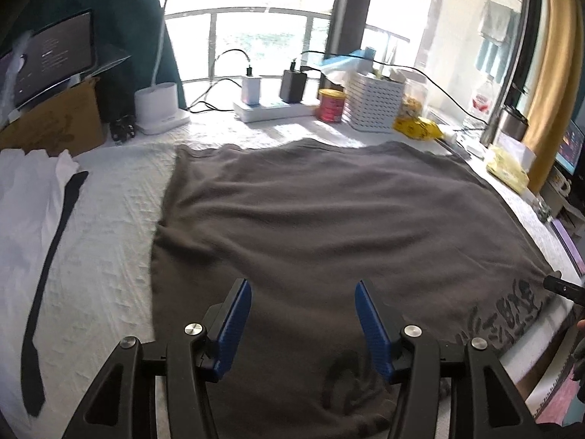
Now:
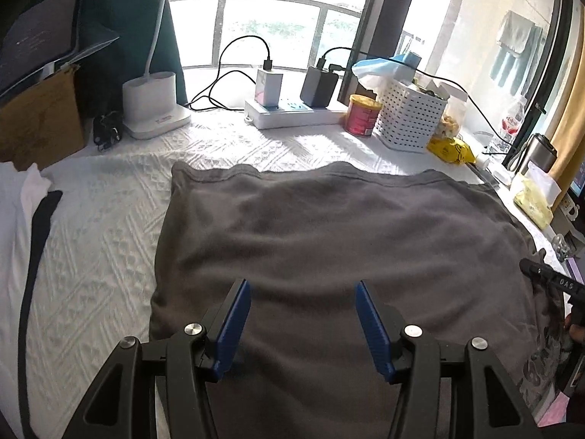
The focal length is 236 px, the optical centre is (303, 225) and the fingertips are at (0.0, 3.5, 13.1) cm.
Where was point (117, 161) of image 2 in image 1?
[132, 149]
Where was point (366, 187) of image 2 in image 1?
[326, 153]
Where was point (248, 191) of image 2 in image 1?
[231, 159]
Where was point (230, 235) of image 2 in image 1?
[216, 184]
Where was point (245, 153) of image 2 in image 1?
[233, 138]
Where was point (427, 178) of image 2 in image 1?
[386, 147]
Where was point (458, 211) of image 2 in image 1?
[416, 171]
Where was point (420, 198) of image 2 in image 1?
[375, 161]
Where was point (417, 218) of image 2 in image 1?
[370, 176]
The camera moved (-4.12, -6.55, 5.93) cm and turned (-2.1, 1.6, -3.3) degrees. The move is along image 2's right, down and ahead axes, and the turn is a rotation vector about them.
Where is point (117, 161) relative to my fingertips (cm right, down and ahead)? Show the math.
Match in image 1: (132, 149)
Lens distortion: too large to triangulate
Depth: about 20.1 cm
Right of the camera: about -21.6 cm
Down from the camera: about -7.3 cm
From the fingertips = (right, down, depth) - fingertips = (-21.6, -7.3, 20.1) - (0.0, 3.5, 13.1) = (-21.6, -10.8, 7.0) cm
Between the fingers? no
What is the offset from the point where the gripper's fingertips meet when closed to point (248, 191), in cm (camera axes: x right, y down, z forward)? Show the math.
Match in image 1: (231, 159)
Lens distortion: too large to triangulate
Depth: about 20.5 cm
Right of the camera = (x - centre x) * depth / focal length = (248 - 303) * 20.5 / 236 = -4.8 cm
Down from the camera = (y - centre y) * depth / focal length = (191 - 225) * 20.5 / 236 = -3.0 cm
From the fingertips = (right, down, depth) - fingertips = (-4.8, -3.0, 20.5) - (0.0, 3.5, 13.1) = (-4.8, -6.5, 7.4) cm
Between the fingers? no
